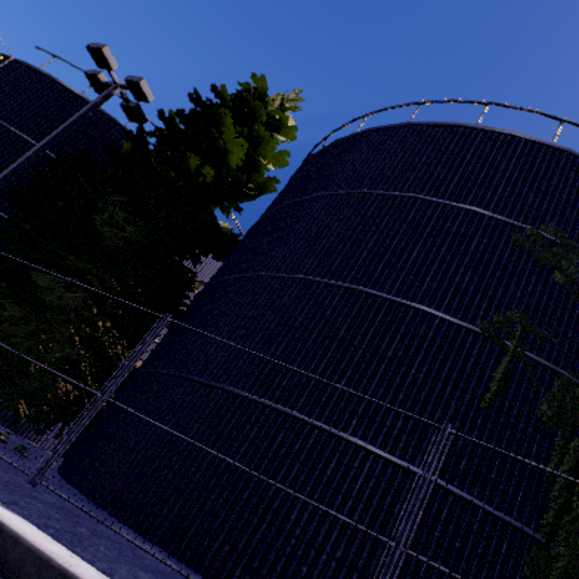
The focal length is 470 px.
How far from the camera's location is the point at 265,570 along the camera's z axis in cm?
717

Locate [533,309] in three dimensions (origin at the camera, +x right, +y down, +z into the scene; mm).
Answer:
(5098, 407, 9191)

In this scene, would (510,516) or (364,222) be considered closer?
(510,516)

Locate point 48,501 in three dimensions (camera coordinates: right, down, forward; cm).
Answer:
(-308, 278, 649)

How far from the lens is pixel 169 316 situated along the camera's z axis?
27.7 ft

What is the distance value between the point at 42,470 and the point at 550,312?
9.40m

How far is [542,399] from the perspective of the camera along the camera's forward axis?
322 inches

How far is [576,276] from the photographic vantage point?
956cm

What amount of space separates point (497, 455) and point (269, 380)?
14.8 feet

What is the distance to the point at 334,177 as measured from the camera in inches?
542

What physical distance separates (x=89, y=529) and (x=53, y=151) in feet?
60.6

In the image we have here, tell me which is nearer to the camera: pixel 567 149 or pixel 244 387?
pixel 244 387

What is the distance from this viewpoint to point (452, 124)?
1290cm

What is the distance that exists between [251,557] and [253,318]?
510 centimetres

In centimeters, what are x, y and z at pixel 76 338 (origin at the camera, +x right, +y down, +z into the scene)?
(-570, 141, 1387)

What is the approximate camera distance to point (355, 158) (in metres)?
14.0

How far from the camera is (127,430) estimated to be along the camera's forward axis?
1063 centimetres

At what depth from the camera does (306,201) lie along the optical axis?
1377 centimetres

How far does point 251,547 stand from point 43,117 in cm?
2006

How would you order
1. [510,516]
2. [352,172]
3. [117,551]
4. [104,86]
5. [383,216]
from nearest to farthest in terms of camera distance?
[117,551]
[510,516]
[383,216]
[352,172]
[104,86]

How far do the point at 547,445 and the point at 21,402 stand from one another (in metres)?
13.4

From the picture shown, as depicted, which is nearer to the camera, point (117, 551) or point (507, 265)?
point (117, 551)

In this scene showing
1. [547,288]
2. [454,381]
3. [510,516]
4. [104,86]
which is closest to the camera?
[510,516]
